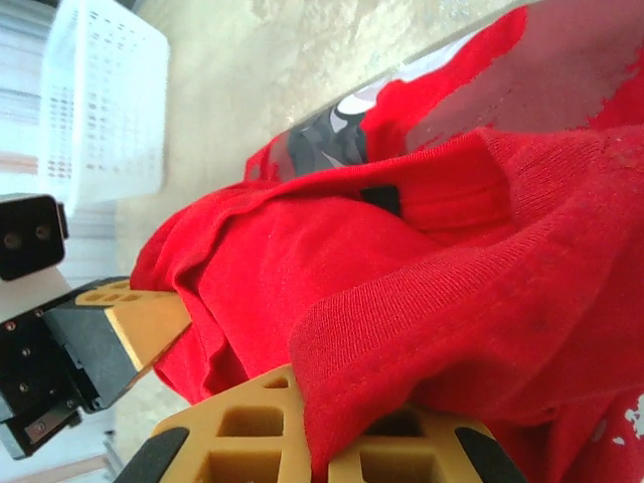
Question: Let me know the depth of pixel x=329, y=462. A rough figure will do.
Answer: about 5 cm

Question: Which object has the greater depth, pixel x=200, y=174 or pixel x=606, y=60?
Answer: pixel x=200, y=174

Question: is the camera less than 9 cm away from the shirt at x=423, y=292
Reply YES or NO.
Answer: YES

